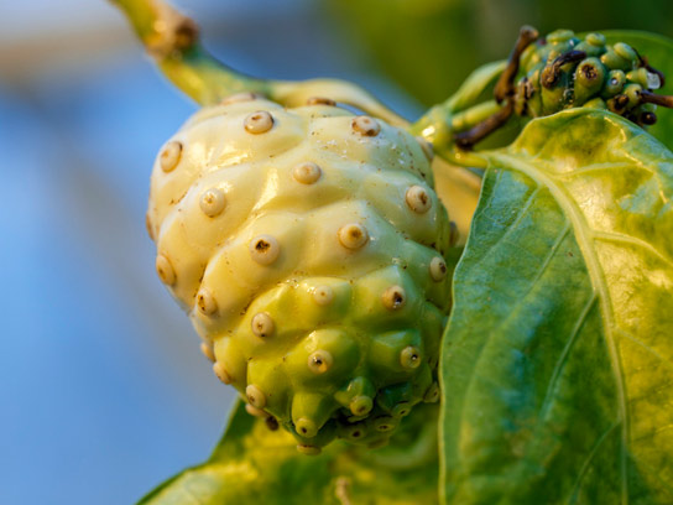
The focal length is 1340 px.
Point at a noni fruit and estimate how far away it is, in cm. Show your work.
Pixel: (306, 261)
Endpoints: (227, 100), (390, 432)
Span in pixels = √((390 - 227)² + (432 - 100)²) = 370 px
Real span ≈ 7.2 cm
Distance from the camera = focal length · real span / span in pixels = 1340 · 7.2 / 370 = 26.1 cm
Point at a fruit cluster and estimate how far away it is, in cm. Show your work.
Pixel: (585, 77)
Endpoints: (522, 71), (662, 84)
Span in pixels = √((662 - 522)² + (84 - 71)²) = 141 px
Real span ≈ 2.9 cm
Distance from the camera = focal length · real span / span in pixels = 1340 · 2.9 / 141 = 27.6 cm
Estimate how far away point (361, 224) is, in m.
0.257
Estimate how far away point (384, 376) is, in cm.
25.8
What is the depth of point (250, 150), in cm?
26.9
